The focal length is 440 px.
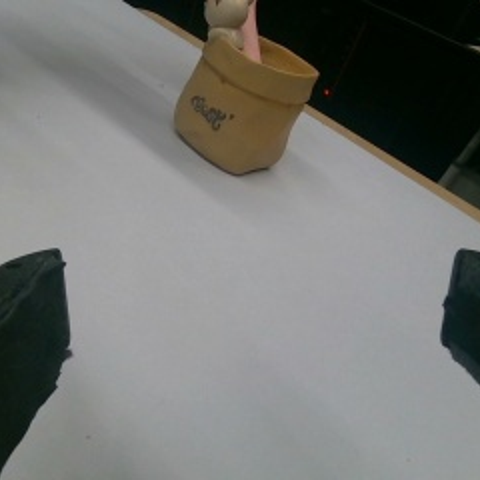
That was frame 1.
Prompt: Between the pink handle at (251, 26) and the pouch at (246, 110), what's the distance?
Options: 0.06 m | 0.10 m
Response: 0.06 m

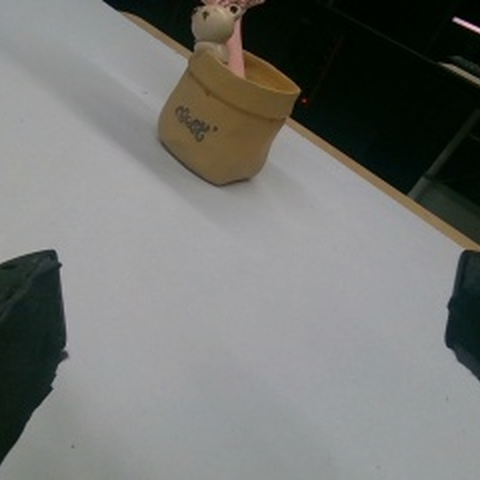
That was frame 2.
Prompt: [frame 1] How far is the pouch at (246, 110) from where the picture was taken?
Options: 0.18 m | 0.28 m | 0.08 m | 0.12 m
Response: 0.28 m

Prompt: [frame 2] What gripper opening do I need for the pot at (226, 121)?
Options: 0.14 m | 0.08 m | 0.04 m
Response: 0.08 m

